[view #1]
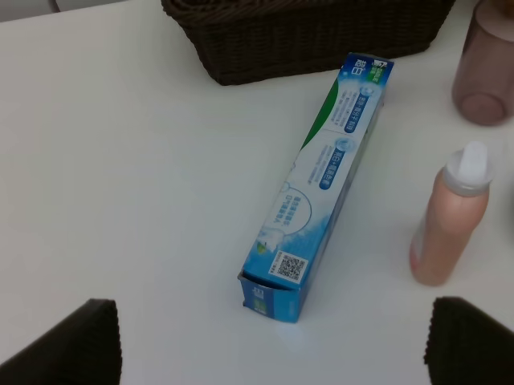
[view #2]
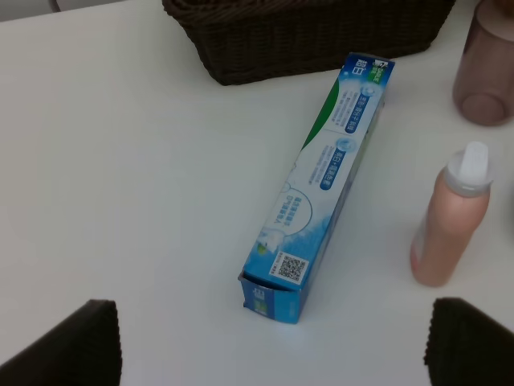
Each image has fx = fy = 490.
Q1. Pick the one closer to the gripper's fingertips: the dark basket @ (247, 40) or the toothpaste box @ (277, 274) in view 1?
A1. The toothpaste box

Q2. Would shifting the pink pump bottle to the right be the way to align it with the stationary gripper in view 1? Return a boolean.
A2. False

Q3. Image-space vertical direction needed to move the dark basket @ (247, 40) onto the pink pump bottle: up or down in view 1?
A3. Down

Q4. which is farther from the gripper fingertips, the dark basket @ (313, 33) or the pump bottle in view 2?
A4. The dark basket

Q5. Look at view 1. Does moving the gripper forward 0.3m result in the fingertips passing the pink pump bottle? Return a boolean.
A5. True

